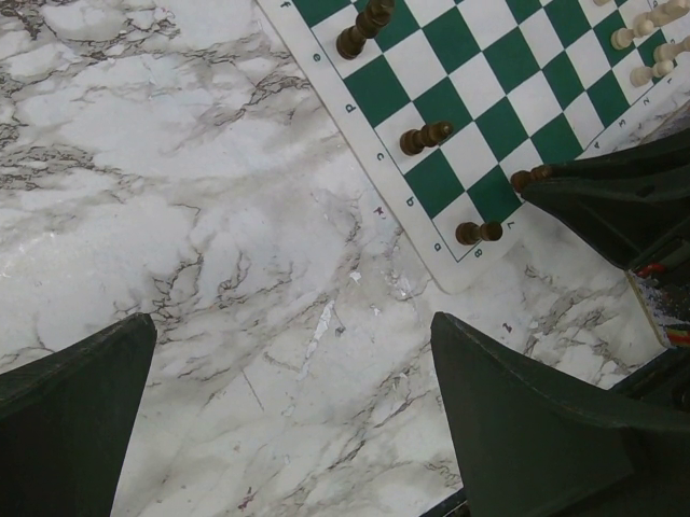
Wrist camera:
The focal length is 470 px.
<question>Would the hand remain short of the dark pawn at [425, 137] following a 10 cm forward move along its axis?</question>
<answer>yes</answer>
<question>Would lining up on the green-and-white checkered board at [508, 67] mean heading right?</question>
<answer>yes</answer>
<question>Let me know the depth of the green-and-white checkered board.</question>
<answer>35 cm from the camera.</answer>
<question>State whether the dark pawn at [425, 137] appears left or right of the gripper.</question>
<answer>I'm going with right.</answer>
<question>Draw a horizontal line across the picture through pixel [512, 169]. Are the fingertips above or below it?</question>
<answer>The fingertips appear below pixel [512, 169] in the picture.</answer>
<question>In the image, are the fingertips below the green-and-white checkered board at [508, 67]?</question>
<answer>Yes.</answer>
